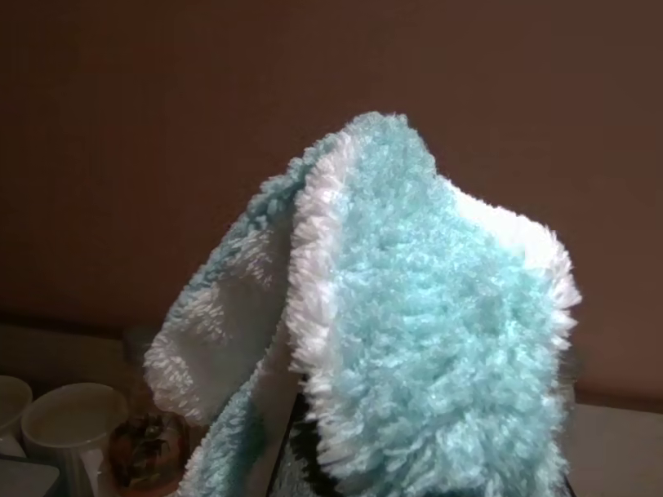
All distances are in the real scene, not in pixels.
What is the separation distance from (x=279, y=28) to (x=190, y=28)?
0.232ft

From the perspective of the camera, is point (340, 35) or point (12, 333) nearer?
point (340, 35)

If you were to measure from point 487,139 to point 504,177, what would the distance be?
0.036 metres

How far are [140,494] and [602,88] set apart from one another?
0.495 meters

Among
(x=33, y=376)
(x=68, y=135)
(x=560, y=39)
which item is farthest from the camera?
(x=33, y=376)

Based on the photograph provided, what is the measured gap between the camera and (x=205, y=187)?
0.478 metres

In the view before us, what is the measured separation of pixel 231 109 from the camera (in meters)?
0.448

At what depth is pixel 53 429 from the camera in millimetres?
501

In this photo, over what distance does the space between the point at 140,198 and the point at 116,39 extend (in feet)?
0.439

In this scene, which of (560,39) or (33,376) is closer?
(560,39)

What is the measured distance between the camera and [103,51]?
0.440 metres

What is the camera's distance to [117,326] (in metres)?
0.548

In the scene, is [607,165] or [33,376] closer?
[607,165]

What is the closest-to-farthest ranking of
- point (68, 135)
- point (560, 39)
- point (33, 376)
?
point (560, 39) → point (68, 135) → point (33, 376)

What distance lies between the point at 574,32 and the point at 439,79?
104mm

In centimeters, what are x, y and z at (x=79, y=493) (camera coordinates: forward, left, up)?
(46.6, 22.4, -21.9)

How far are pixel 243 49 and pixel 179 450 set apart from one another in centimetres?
32.9

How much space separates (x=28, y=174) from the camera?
19.26 inches

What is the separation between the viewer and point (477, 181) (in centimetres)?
45.2

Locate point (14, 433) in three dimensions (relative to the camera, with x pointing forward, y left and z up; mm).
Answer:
(496, 299, -175)

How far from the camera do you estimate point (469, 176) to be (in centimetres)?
45.2

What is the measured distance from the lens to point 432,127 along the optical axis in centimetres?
43.8

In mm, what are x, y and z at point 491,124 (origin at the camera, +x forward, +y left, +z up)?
(432, -131, 101)
